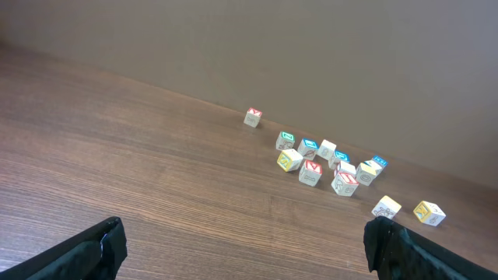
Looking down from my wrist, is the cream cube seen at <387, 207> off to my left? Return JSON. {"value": false}
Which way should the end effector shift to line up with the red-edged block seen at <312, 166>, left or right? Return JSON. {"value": "right"}
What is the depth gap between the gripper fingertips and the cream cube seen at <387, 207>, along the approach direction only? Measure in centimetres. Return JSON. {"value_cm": 25.3}
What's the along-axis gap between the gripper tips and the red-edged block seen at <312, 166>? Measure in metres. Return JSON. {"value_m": 0.309}
